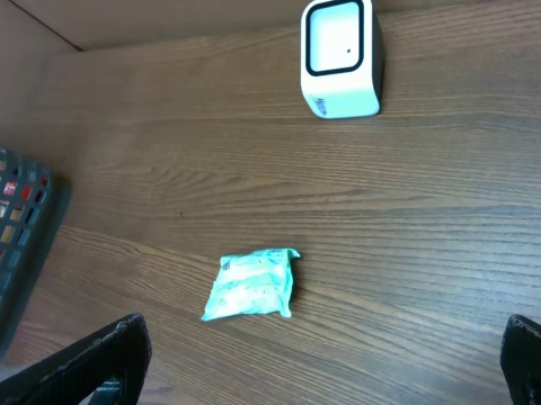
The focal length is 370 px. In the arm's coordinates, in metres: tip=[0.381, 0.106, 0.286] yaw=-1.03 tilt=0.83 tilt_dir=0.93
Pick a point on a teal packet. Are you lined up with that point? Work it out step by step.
Teal packet: at (253, 282)
Spot straight below the gripper: (439, 329)
Error right in the picture ≈ -0.199 m
Error up in the picture ≈ 0.047 m
Picture right, in the arm's axes = (cos(yaw), sin(yaw)) = (cos(-1.03), sin(-1.03)) = (0.515, -0.857)
Picture up, in the arm's axes = (-sin(yaw), cos(yaw)) = (0.857, 0.515)
Move = error right × picture right + error up × picture up = -0.199 × (0.515, -0.857) + 0.047 × (0.857, 0.515) = (-0.062, 0.195) m
Goal = tip + move = (0.381, 0.106) + (-0.062, 0.195) = (0.319, 0.301) m
Length of the move = √((-0.062)² + 0.195²) = 0.205 m
Lined up (within 0.02 m)? 0.205 ≥ 0.02, so no
